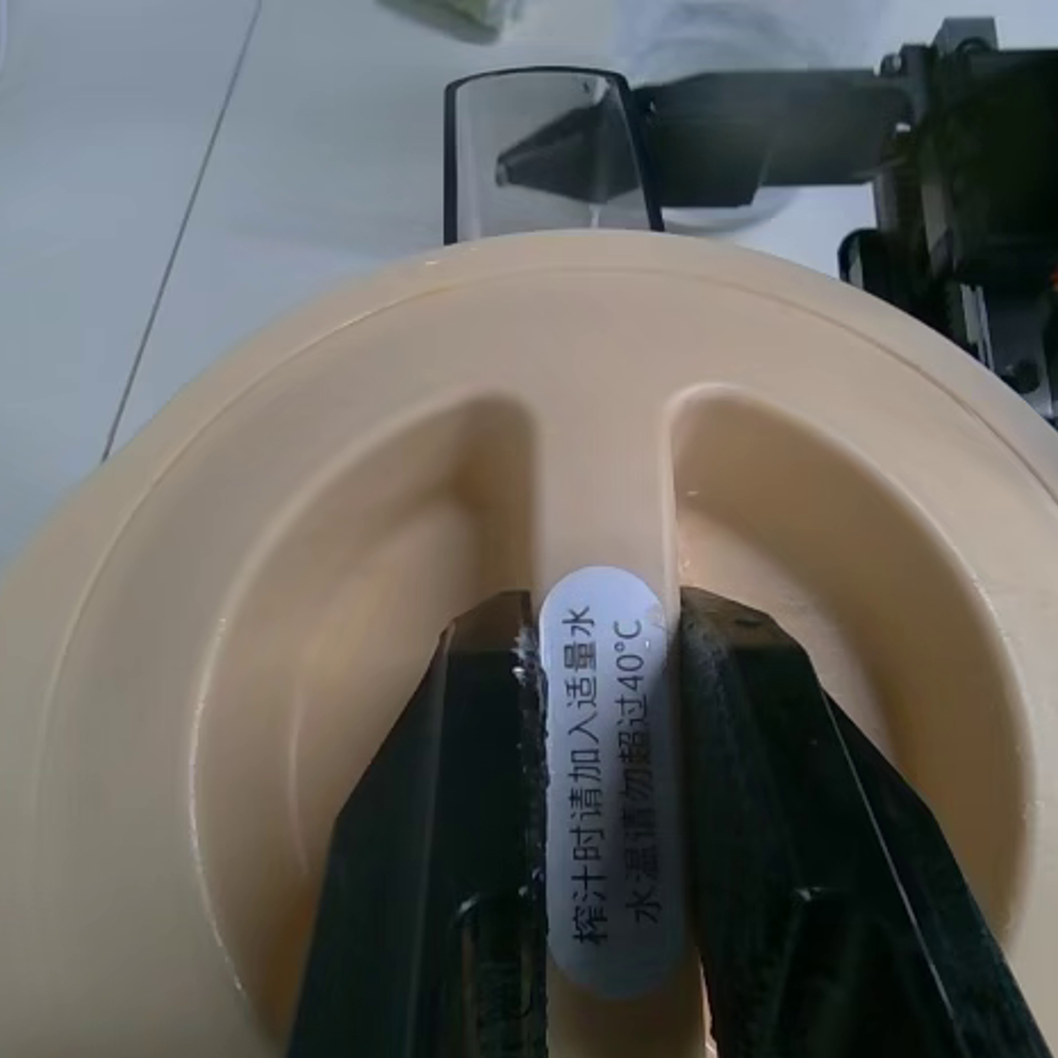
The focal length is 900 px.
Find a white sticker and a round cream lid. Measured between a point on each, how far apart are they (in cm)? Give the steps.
White sticker: pixel (601, 788), depth ≈ 8.4 cm
Round cream lid: pixel (244, 749), depth ≈ 9.8 cm
Gap across the image ≈ 3.8 cm
Depth gap = 9.8 - 8.4 = 1.4 cm
Straight-line distance = √(gap across the image² + depth gap²) = √(3.8² + 1.4²) = 4.0 cm
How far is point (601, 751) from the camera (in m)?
0.086
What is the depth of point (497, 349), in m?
0.112
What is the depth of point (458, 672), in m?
0.076
